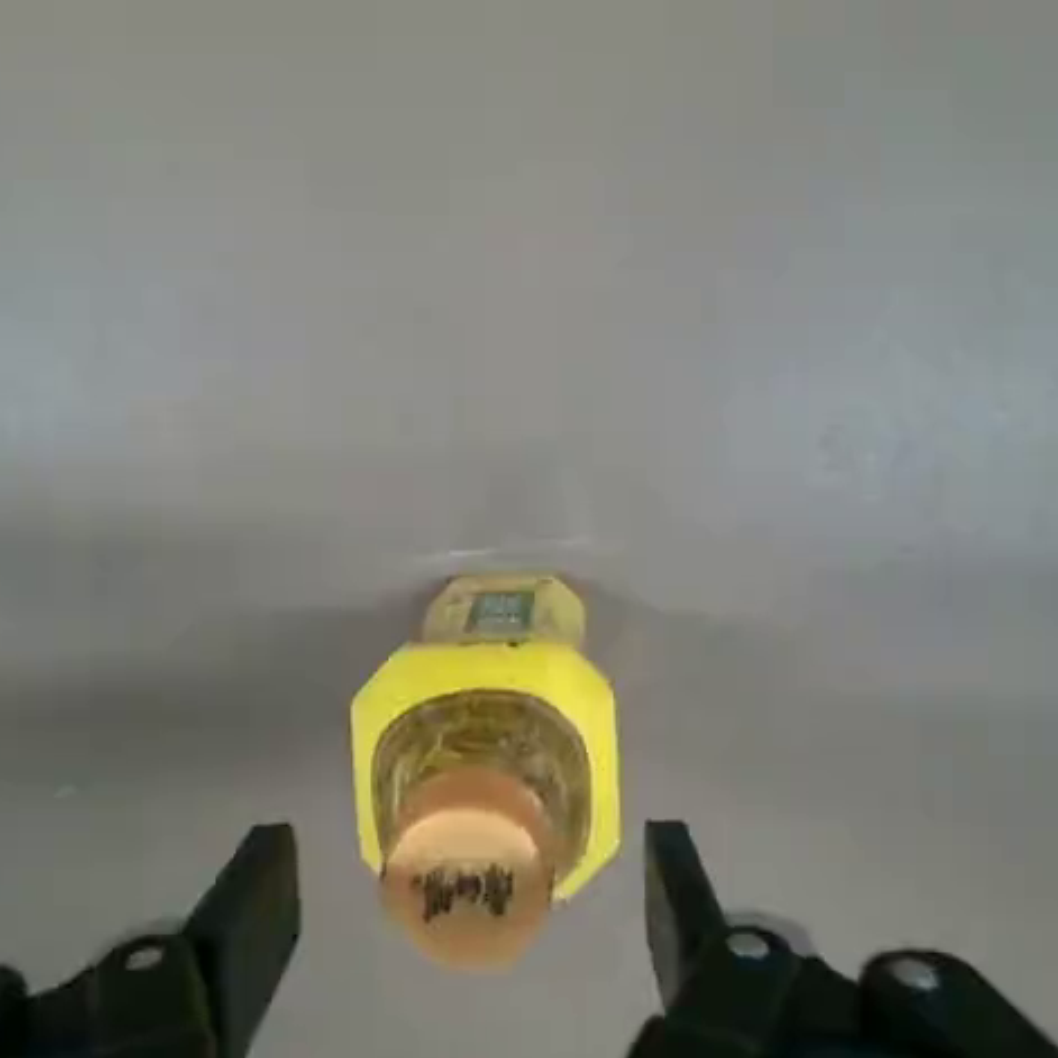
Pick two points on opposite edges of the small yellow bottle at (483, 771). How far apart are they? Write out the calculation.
Physical size ≈ 5.9 cm
Endpoints: (354, 780), (617, 762)
Apparent size = √((617 − 354)² + (780 − 762)²) = 264 px
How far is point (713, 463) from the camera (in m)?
0.350
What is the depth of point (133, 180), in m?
0.342
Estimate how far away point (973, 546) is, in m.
0.352
